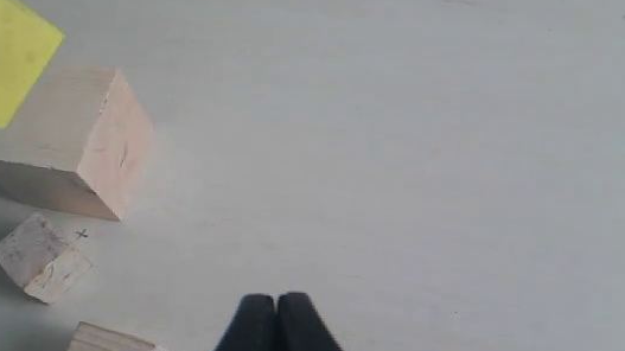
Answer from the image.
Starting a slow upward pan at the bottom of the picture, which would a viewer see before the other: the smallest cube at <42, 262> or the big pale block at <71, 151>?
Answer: the smallest cube
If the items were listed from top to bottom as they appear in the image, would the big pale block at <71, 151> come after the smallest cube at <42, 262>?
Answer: no
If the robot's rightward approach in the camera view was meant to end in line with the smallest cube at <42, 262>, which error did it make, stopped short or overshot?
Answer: overshot
